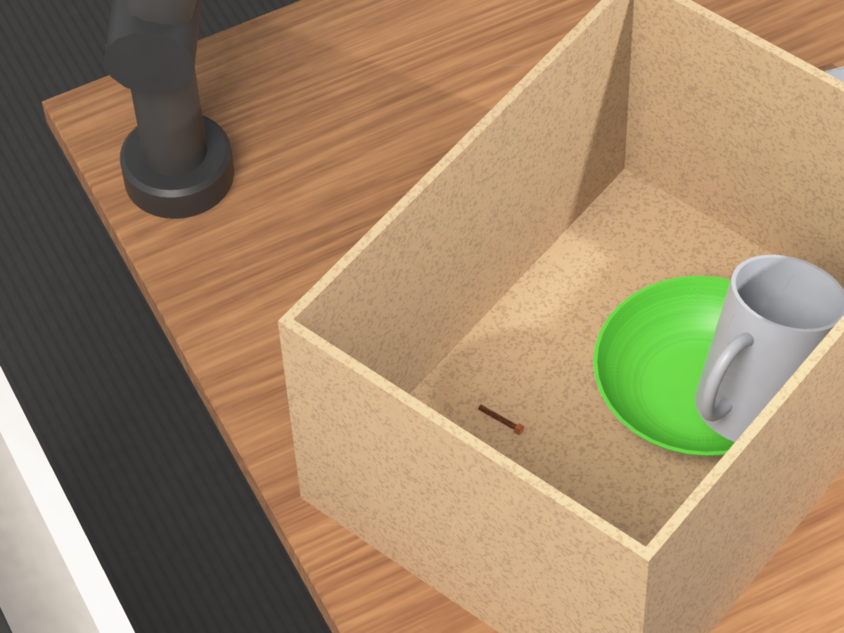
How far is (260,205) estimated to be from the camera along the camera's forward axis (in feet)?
6.544

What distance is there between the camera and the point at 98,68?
10.025ft

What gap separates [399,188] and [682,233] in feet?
0.751

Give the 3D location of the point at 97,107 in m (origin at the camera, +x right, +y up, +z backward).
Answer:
(-0.267, 0.172, -2.060)

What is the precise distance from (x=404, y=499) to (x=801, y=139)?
400 millimetres

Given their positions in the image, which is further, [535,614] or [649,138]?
[649,138]

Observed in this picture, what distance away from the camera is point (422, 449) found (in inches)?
64.65

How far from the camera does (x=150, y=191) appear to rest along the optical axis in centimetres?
196.4

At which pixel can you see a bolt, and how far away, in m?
(503, 420), 1.856 m

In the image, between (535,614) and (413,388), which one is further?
(413,388)

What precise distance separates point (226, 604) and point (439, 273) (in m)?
0.892

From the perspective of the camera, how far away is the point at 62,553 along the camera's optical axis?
5.468 ft

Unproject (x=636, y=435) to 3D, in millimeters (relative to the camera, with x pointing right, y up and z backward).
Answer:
(158, -88, -1852)

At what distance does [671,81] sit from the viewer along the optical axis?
1881 millimetres

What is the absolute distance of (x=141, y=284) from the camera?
6.451ft

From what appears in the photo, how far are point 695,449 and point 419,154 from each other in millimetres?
362

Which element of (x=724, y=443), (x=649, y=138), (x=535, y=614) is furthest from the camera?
(x=649, y=138)

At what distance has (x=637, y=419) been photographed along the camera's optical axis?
1.844 m
